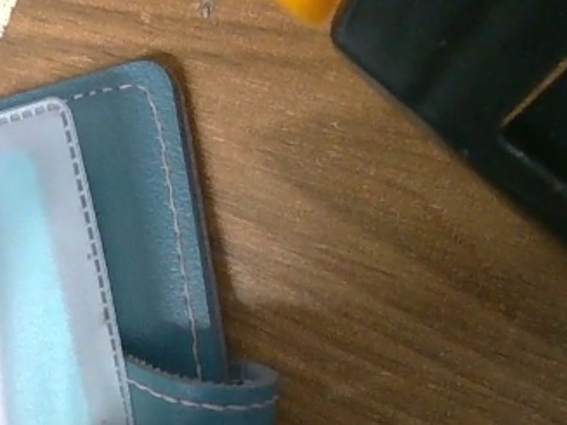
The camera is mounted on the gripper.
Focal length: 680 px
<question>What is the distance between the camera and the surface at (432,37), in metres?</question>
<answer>0.049 metres</answer>
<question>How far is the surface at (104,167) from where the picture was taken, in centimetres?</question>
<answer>9.1 centimetres</answer>
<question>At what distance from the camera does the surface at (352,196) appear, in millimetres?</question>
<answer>90 millimetres</answer>
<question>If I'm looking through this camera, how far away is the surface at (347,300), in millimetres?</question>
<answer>91 millimetres</answer>
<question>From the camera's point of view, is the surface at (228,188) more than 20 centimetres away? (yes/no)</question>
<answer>no</answer>
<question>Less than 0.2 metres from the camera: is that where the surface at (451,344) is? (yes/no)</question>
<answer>yes</answer>
